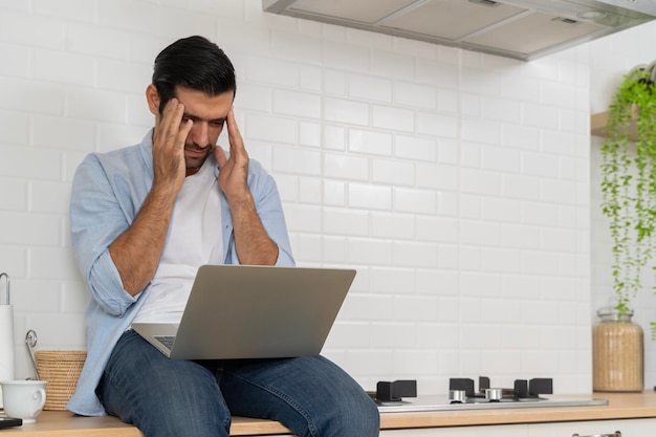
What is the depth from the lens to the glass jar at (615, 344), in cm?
387.7
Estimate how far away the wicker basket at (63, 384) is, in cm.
259.8
